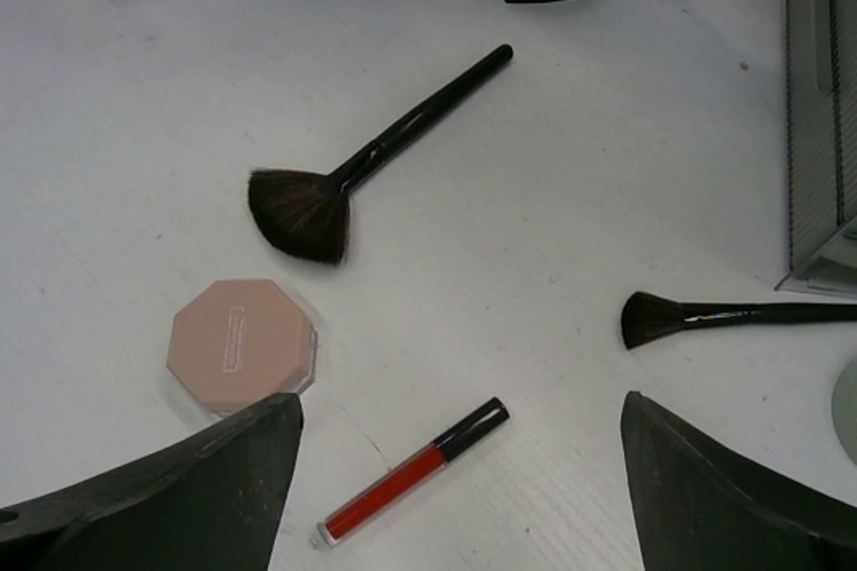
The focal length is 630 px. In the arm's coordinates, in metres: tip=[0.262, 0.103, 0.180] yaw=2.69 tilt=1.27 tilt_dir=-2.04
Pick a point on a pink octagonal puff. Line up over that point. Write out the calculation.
Pink octagonal puff: pixel (241, 347)
Going straight down, the gripper lands at: (459, 505)
Gap right in the picture: about -0.106 m
Gap up in the picture: about 0.069 m
Picture right, in the arm's axes = (cos(yaw), sin(yaw)) = (cos(2.69), sin(2.69)) = (-0.900, 0.436)
Picture up, in the arm's axes = (-sin(yaw), cos(yaw)) = (-0.436, -0.900)
Move = gap right * picture right + gap up * picture up = -0.106 * (-0.900, 0.436) + 0.069 * (-0.436, -0.900) = (0.065, -0.108) m
Target = tip + move = (0.262, 0.103) + (0.065, -0.108) = (0.327, -0.005) m
Length of the move = sqrt(0.065^2 + (-0.108)^2) = 0.126 m
Lined up before the move (within 0.02 m)? 0.126 >= 0.02, so no
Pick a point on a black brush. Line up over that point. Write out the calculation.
Black brush: pixel (299, 207)
Going straight down, the gripper lands at: (459, 505)
Gap right in the picture: about -0.091 m
Gap up in the picture: about 0.155 m
Picture right, in the arm's axes = (cos(yaw), sin(yaw)) = (cos(2.69), sin(2.69)) = (-0.900, 0.436)
Picture up, in the arm's axes = (-sin(yaw), cos(yaw)) = (-0.436, -0.900)
Move = gap right * picture right + gap up * picture up = -0.091 * (-0.900, 0.436) + 0.155 * (-0.436, -0.900) = (0.014, -0.179) m
Target = tip + move = (0.262, 0.103) + (0.014, -0.179) = (0.276, -0.076) m
Length of the move = sqrt(0.014^2 + (-0.179)^2) = 0.180 m
Lined up before the move (within 0.02 m)? 0.180 >= 0.02, so no
